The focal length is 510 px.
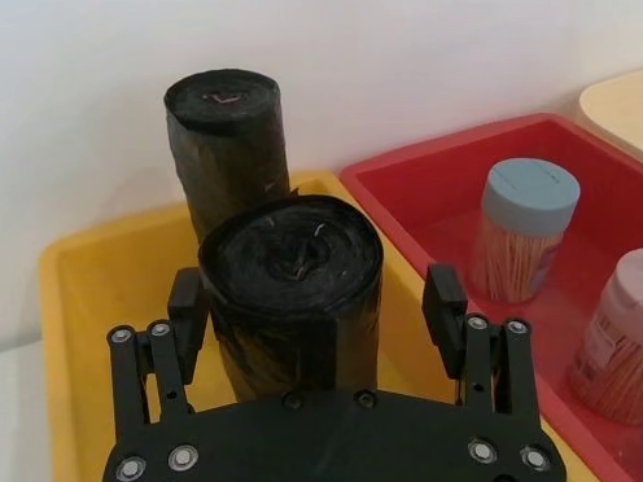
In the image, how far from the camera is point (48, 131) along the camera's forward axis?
0.833 feet

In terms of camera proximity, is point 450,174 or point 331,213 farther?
point 450,174

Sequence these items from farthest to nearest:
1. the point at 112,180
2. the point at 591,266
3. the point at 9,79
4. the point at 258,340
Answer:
the point at 591,266, the point at 112,180, the point at 9,79, the point at 258,340

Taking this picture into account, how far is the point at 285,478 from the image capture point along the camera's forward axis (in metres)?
0.104

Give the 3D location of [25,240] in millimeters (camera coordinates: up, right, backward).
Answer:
(0, -164, -276)

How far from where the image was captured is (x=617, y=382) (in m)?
0.247

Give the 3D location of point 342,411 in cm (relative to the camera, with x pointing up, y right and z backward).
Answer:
(-3.9, 0.5, -11.8)

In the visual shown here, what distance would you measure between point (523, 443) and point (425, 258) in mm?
142

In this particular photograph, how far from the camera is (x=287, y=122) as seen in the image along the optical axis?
1.046 ft

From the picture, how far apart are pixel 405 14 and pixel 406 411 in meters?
0.273

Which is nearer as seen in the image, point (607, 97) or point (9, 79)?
point (9, 79)

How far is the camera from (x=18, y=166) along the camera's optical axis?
25.5 centimetres

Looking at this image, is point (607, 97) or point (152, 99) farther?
point (607, 97)

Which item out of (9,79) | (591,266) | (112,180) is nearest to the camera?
(9,79)

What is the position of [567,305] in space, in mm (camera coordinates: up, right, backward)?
(-40, 154, -325)

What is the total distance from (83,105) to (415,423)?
0.229 m

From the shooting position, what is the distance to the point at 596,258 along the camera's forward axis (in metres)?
0.354

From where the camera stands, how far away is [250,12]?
27.2cm

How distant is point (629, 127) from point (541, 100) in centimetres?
8.6

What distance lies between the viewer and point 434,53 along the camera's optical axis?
0.348 metres

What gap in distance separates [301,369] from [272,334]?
0.045 feet

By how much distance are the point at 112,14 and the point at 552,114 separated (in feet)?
0.997

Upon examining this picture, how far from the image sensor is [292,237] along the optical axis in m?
0.143
